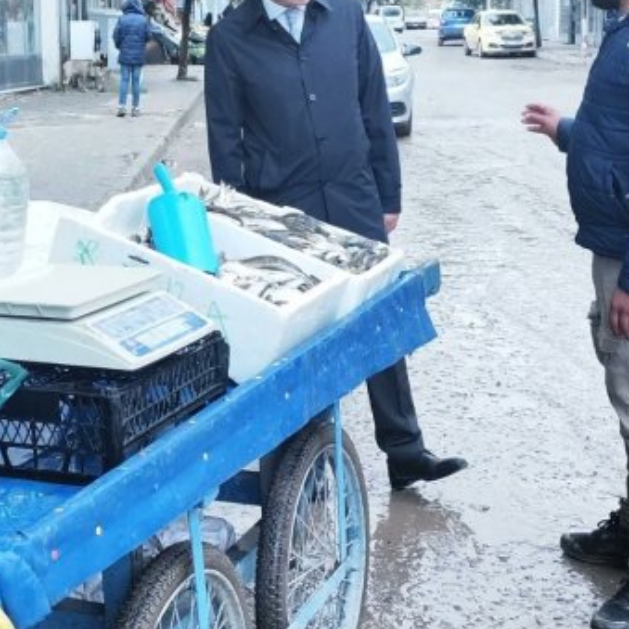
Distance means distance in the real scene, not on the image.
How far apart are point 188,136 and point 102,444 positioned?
16111 millimetres

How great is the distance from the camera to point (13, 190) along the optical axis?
3014 millimetres

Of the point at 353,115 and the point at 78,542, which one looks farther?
the point at 353,115

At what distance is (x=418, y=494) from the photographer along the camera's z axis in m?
5.11

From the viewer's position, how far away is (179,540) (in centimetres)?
276

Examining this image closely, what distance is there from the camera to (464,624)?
13.3 ft

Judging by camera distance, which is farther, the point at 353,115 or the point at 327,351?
the point at 353,115

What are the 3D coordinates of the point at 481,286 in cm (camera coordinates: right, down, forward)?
(103, -18, 856)

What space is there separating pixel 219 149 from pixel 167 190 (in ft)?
4.58

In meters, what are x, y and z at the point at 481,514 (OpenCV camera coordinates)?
(0.58, 0.70, 4.90)

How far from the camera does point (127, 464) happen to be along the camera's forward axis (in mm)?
2219

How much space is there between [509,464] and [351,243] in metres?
2.09

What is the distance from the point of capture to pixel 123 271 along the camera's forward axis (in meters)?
2.61

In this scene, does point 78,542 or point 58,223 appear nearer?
point 78,542

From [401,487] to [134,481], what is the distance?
3028mm

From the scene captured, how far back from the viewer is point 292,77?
4.46 metres

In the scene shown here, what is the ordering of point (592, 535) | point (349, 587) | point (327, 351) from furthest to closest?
1. point (592, 535)
2. point (349, 587)
3. point (327, 351)

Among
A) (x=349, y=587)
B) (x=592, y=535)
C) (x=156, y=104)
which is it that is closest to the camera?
(x=349, y=587)

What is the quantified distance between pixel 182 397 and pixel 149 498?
312mm

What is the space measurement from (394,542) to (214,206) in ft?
5.40

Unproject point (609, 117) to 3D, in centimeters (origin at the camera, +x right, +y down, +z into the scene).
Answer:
(83, -56, 392)

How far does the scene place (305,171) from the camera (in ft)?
14.8

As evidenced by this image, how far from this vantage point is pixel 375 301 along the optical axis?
3.38 metres
